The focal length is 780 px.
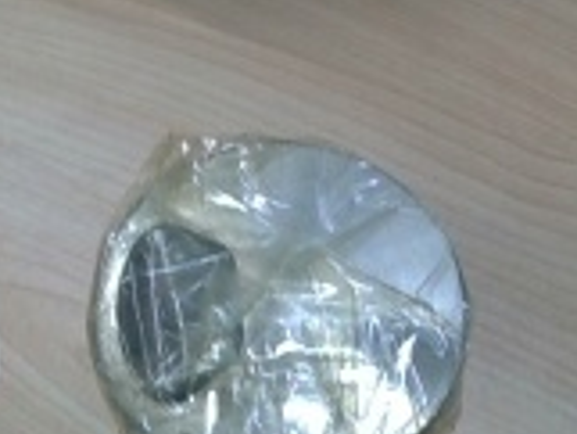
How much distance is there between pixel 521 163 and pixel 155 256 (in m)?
0.16

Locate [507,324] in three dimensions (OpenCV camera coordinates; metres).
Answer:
(0.058, 0.028, 0.208)

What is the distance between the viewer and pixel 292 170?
0.370ft

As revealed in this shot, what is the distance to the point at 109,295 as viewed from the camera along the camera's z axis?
104 millimetres

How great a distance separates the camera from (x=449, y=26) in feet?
0.85

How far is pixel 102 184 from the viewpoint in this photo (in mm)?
228

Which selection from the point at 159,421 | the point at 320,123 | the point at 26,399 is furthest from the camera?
the point at 320,123

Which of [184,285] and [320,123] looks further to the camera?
[320,123]

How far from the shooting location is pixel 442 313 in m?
0.10

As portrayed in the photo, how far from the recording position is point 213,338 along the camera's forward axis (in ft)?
0.33

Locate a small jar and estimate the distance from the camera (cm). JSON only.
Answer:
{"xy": [281, 328], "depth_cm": 10.2}

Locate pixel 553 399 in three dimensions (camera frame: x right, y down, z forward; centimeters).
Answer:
(6.6, 4.6, 19.8)

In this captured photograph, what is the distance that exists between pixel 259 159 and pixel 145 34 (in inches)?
6.27

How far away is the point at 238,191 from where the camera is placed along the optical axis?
11.0 centimetres

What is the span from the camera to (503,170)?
23.2cm

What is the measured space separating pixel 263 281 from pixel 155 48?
0.548ft

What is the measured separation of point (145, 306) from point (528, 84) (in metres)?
0.18
